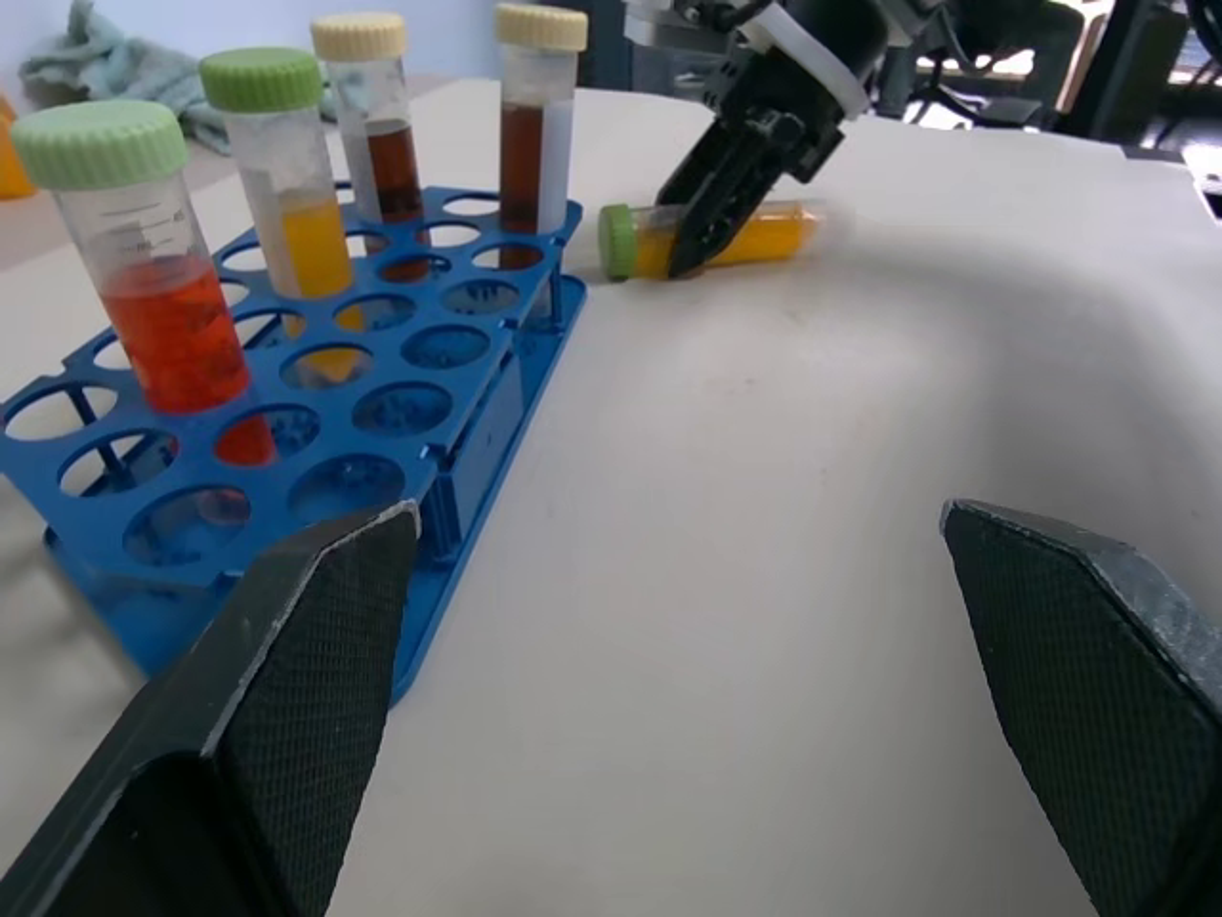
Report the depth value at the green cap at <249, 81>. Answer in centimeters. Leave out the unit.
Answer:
21.5
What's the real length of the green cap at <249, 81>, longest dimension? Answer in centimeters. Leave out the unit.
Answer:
3.2
